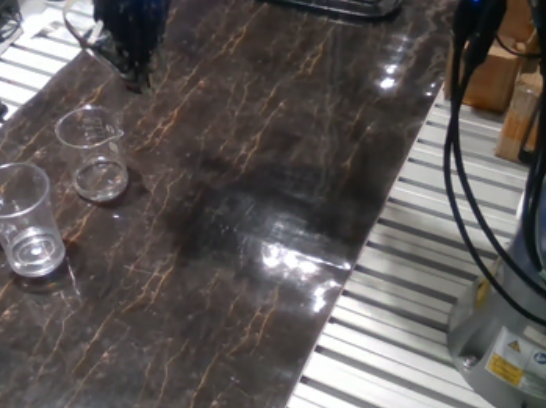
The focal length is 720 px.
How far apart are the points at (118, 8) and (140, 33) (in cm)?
5.5
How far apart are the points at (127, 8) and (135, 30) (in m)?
0.025
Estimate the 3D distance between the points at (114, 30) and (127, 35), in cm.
1.6
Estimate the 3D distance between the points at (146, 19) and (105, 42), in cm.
5.8
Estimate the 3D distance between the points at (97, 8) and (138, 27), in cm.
5.9
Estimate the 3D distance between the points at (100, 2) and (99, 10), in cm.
1.1
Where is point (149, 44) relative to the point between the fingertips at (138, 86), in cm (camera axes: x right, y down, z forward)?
1.7, -4.1, -3.4
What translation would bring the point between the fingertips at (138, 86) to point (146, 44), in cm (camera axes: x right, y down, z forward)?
1.4, -4.0, -3.9
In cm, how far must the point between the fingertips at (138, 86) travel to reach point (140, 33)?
6.9
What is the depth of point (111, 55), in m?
0.763
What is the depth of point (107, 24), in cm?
74.1
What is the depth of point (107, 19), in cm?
73.9
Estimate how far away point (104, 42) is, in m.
0.752
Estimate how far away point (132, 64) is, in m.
0.798
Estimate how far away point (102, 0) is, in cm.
72.7
